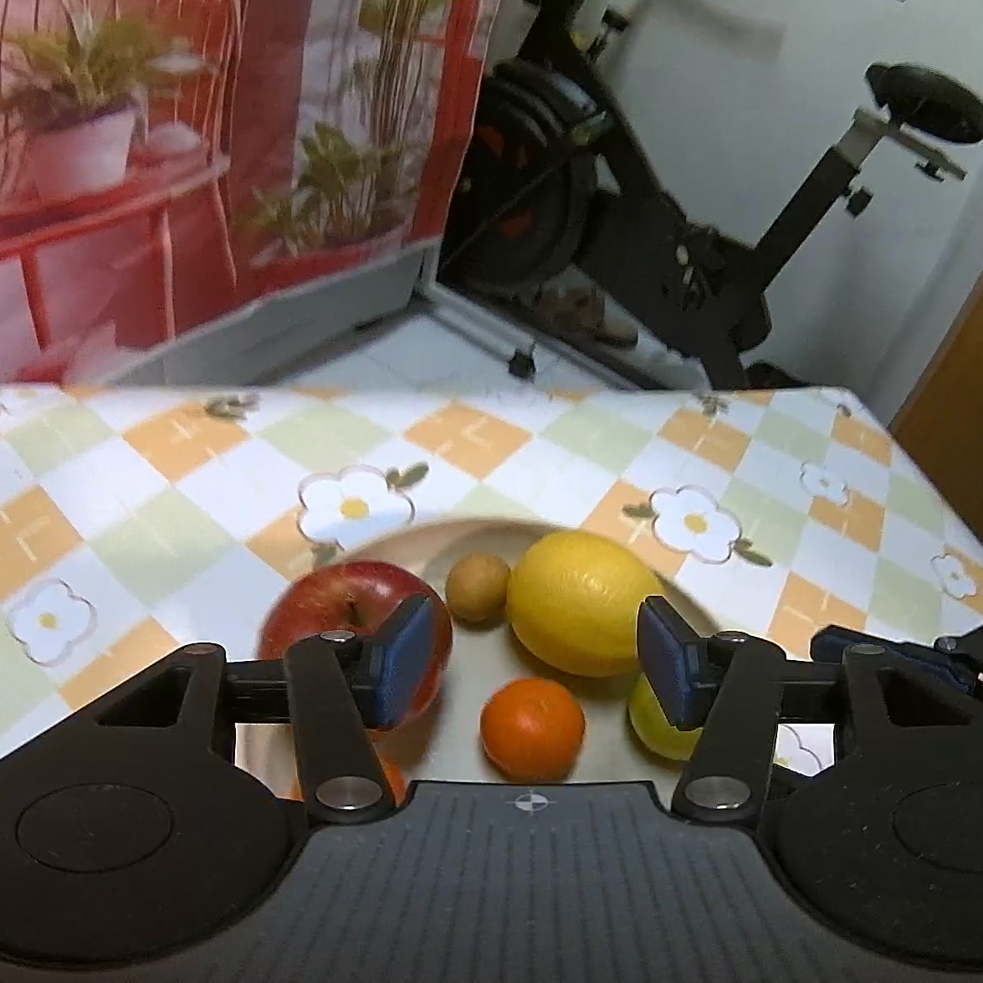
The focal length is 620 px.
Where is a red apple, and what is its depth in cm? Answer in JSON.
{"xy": [357, 596], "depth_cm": 18.4}
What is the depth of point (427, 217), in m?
1.126
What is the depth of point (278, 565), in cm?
25.3
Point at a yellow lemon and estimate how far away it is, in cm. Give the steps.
Position in the image: (580, 588)
Edges: (557, 668), (601, 537)
Apparent size = √((601 − 557)² + (668 − 537)²) = 138 px
Physical size ≈ 5.2 cm
Depth = focal length × physical size ÷ apparent size = 620 × 5.2 ÷ 138 = 23.4 cm
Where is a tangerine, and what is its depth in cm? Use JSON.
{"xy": [534, 724], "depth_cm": 19.6}
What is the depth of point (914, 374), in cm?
112.1
